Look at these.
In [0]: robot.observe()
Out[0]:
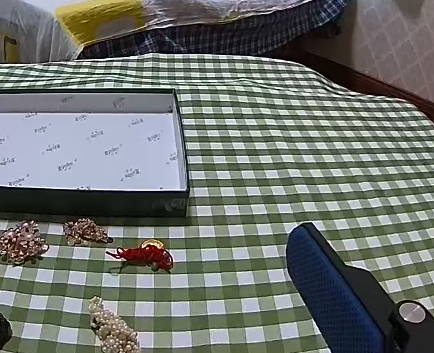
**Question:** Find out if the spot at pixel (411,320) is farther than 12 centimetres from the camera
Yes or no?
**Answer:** no

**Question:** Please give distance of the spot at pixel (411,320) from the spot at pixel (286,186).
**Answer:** 37.5 centimetres

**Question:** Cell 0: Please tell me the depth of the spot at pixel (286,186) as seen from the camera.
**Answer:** 45.1 centimetres

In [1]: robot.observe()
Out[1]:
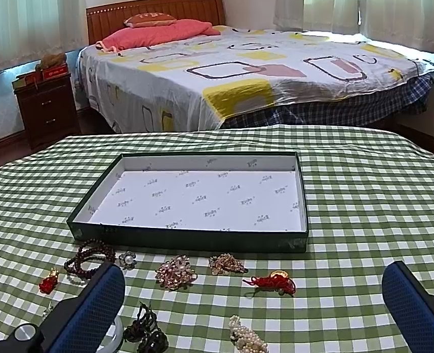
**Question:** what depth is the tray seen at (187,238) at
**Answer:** 38.3 centimetres

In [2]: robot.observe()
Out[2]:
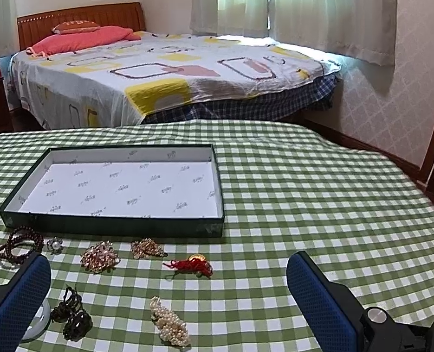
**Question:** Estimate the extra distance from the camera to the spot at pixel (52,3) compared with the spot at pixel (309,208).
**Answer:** 157.3 centimetres

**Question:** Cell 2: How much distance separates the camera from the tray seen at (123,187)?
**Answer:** 46.0 centimetres

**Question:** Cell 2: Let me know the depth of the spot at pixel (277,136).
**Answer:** 71.2 centimetres

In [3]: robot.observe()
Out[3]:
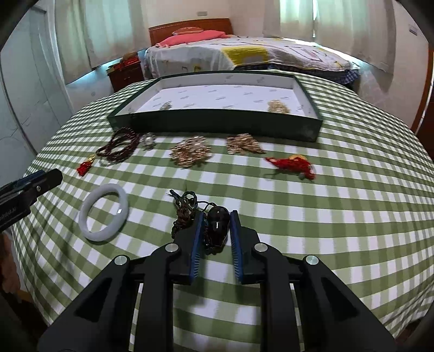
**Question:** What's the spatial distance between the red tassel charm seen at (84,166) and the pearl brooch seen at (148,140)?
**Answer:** 11.4 centimetres

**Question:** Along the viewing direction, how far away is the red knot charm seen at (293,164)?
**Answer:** 15.6 centimetres

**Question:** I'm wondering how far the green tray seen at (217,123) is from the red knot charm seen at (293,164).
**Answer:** 10.6 centimetres

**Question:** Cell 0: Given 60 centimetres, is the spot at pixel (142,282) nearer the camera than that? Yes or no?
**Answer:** yes

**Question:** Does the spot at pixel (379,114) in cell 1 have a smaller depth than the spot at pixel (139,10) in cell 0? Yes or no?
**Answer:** no

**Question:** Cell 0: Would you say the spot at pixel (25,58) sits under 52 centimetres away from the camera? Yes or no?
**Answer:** no

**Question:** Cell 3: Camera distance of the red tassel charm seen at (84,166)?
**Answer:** 19.3 centimetres

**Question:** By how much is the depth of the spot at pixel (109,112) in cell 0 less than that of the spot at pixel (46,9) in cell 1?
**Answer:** 146.5 centimetres

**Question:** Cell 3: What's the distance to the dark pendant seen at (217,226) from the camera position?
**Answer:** 11.4 centimetres

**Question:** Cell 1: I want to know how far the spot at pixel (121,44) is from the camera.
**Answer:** 208.6 centimetres

